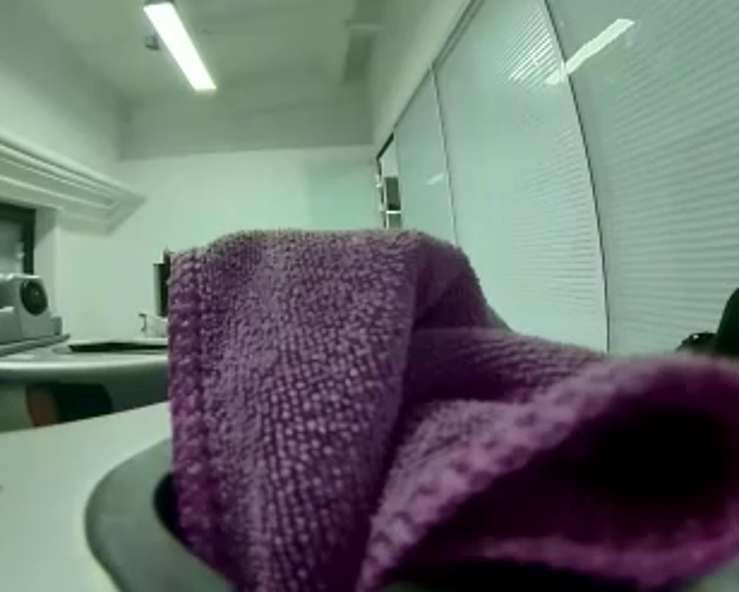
Operator: Of the two, the point at (411, 37) and the point at (653, 22), which is closest to the camera?
(A) the point at (653, 22) (B) the point at (411, 37)
Robot: A
Operator: Say whether the point at (550, 164) is located less than 2 ft from the camera that shot this.
(A) Yes (B) No
Robot: B
Operator: Distance of the point at (39, 97) from the lens?
(A) 1.2 ft (B) 3.8 ft (C) 6.9 ft (D) 2.1 ft
Robot: C
Operator: Is it the point at (238, 53) or the point at (505, 219) that's closer to the camera?
(A) the point at (238, 53) (B) the point at (505, 219)
Robot: B
Operator: Guess how far the point at (493, 166) is from the lens.
(A) 5.3 ft (B) 10.4 ft
Robot: A
Operator: If you measured straight from the point at (653, 22) to the point at (550, 164) with a ruler, what would you get?
(A) 0.8 ft (B) 1.2 ft (C) 2.0 ft
Robot: C
